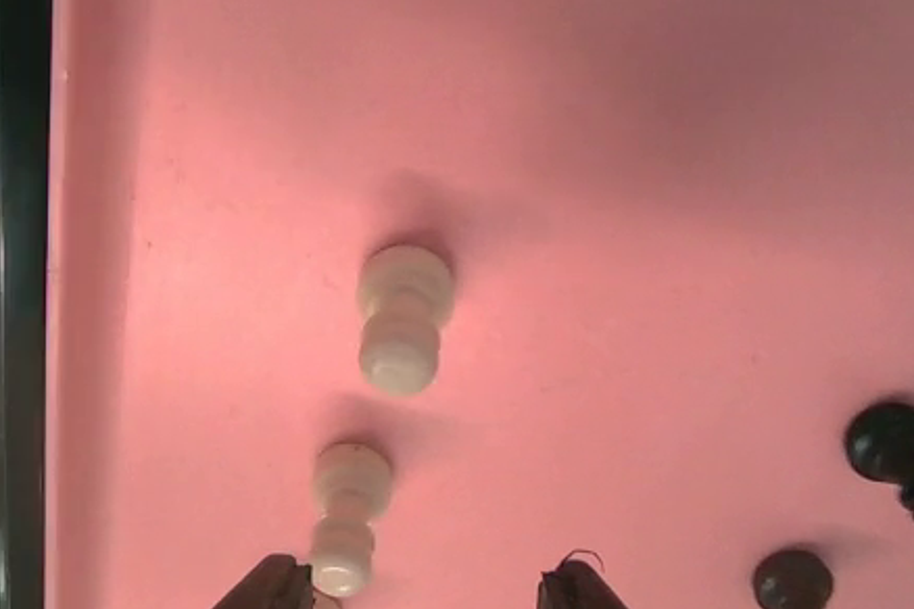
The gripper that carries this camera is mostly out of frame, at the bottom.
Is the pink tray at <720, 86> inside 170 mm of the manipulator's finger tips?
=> yes
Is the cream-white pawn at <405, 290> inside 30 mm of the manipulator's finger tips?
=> no
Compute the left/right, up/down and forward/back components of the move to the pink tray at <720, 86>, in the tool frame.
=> right: 43 mm / up: 50 mm / forward: 55 mm
